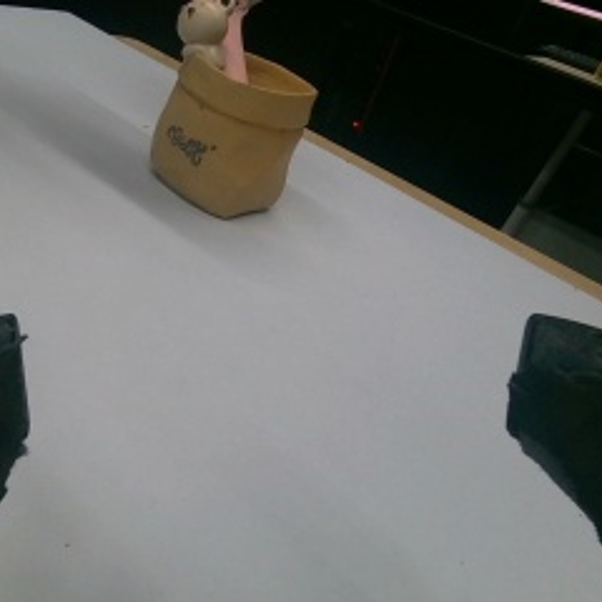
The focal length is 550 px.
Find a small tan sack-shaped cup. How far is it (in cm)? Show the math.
Pixel: (232, 124)
Opposite edges: (165, 110), (290, 156)
Size in the image = √((290 − 165)² + (156 − 110)²) = 133 px
Actual size ≈ 7.6 cm
Distance = focal length × actual size ÷ size in the image = 550 × 7.6 ÷ 133 = 31.4 cm
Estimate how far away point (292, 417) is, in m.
0.20
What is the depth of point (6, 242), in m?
0.24
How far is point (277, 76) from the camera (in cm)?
32.6
